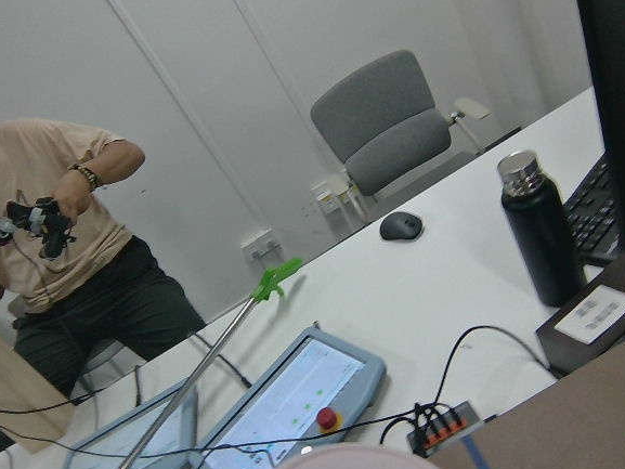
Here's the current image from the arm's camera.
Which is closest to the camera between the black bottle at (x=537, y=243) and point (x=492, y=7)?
The black bottle at (x=537, y=243).
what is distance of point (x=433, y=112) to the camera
187 cm.
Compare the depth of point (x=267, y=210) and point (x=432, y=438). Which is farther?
Point (x=267, y=210).
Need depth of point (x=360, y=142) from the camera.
192 cm.
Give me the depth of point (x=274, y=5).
207 cm.
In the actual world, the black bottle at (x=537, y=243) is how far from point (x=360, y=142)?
133 cm.
